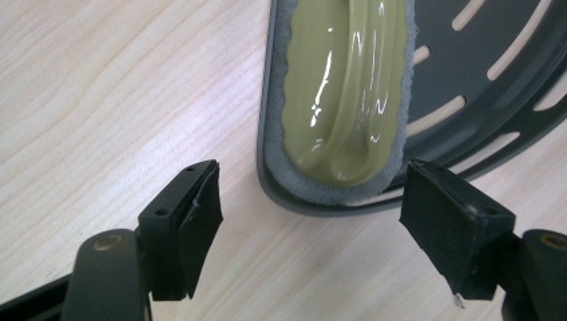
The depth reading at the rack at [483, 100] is 189 millimetres.
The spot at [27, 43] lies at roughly 160 millimetres from the camera.
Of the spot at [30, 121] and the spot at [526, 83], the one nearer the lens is the spot at [30, 121].
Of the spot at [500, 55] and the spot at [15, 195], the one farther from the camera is the spot at [500, 55].
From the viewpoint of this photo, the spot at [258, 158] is 158 millimetres away.
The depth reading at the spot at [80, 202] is 168 millimetres.
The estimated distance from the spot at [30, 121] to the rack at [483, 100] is 276 millimetres.
